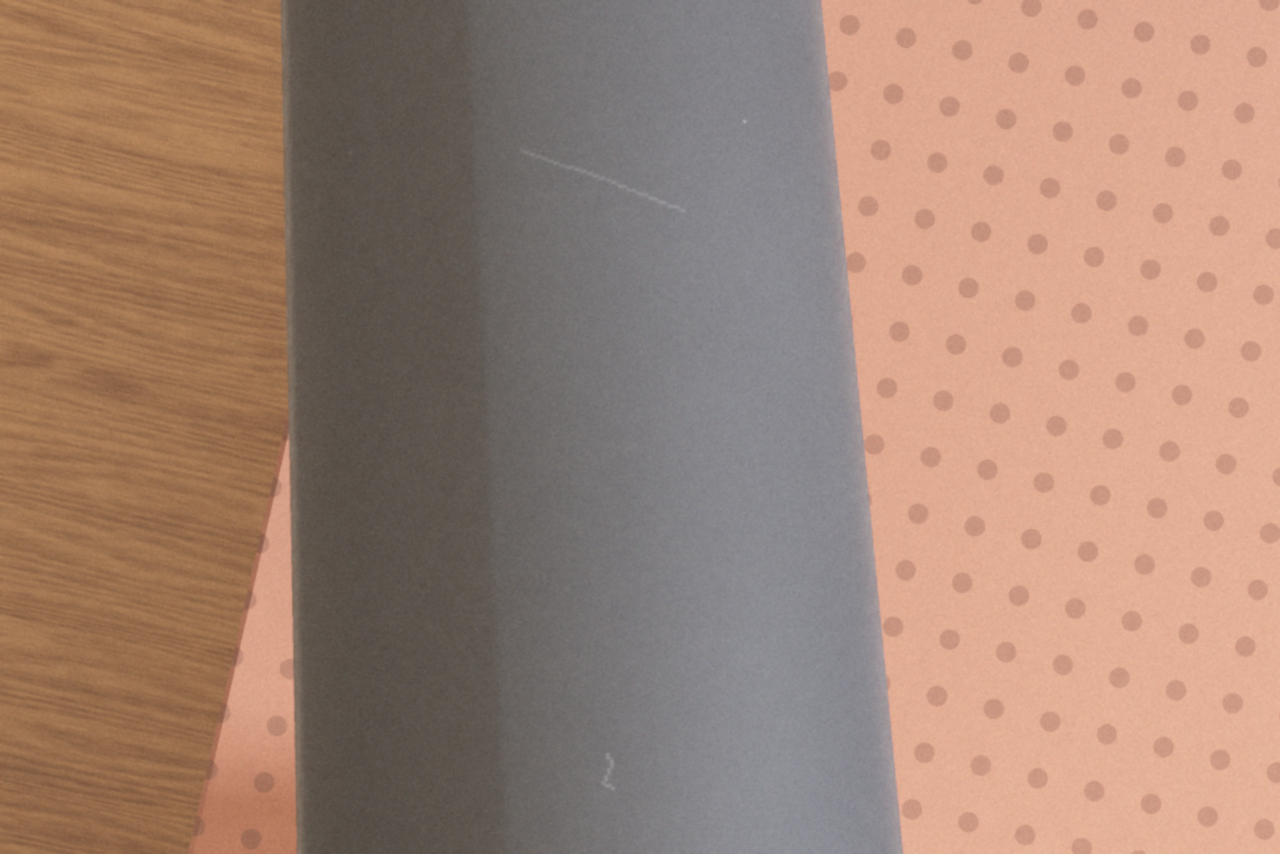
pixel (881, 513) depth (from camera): 42.4in.
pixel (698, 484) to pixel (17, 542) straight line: 54.2in.
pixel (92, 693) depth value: 67.9in.
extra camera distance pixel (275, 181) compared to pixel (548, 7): 51.7in.
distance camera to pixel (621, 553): 15.2in.
